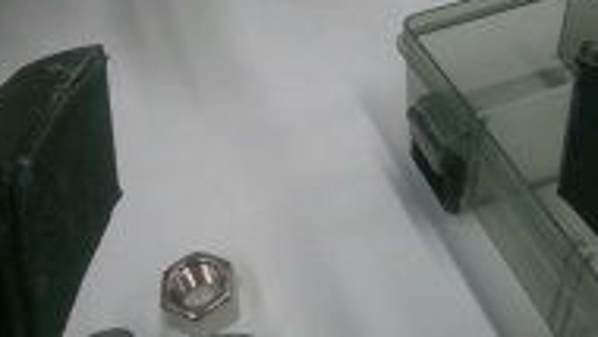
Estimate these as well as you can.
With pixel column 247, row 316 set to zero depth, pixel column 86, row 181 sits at -11.3 centimetres.
